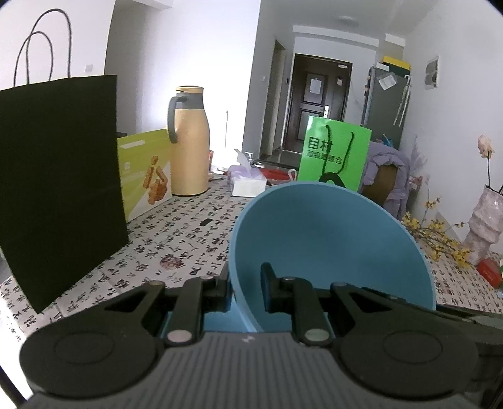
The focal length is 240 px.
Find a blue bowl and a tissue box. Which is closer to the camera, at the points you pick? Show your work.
Blue bowl: at (322, 233), depth: about 20.8 cm
Tissue box: at (245, 183), depth: about 73.2 cm
Compare the depths: 20.8 < 73.2
Answer: blue bowl
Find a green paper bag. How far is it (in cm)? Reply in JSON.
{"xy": [334, 154], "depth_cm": 61.0}
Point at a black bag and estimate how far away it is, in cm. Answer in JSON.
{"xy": [63, 220], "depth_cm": 29.4}
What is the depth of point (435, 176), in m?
1.552
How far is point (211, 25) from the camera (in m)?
2.459
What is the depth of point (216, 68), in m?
2.723
